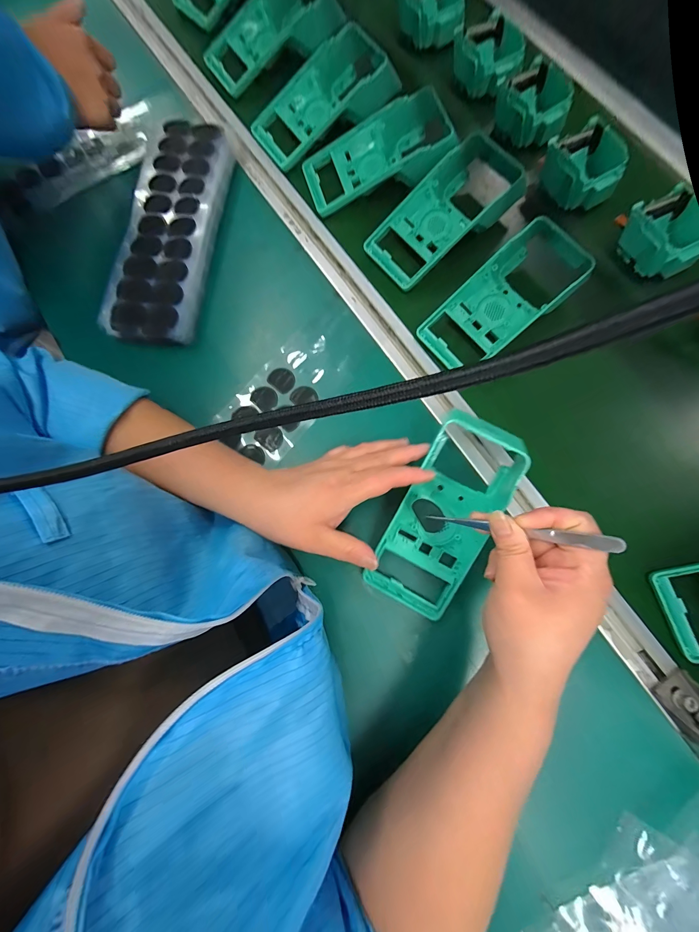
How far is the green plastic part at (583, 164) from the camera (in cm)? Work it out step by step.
Edge pixels: (549, 198), (618, 134)
True span across the line of sight ≈ 11.2 cm
Span in the image = √((618 - 549)² + (198 - 134)²) = 94 px
Focal length ≈ 330 px
Distance from the camera = focal length × true span / span in the image = 330 × 11.2 / 94 = 39.3 cm
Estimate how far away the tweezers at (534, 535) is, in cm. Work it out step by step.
Edge pixels: (427, 515), (627, 547)
True span across the line of sight ≈ 14.2 cm
Span in the image = √((627 - 427)² + (547 - 515)²) = 203 px
Distance from the camera = focal length × true span / span in the image = 330 × 14.2 / 203 = 23.1 cm
